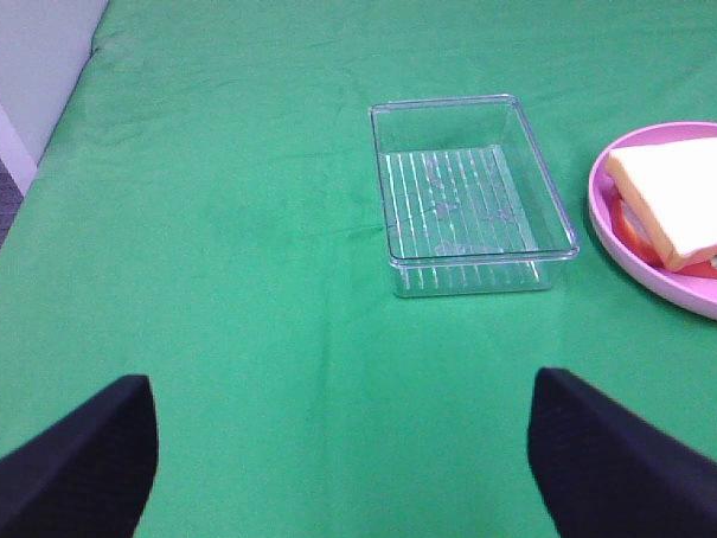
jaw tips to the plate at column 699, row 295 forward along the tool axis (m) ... 0.263
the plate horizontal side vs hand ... right
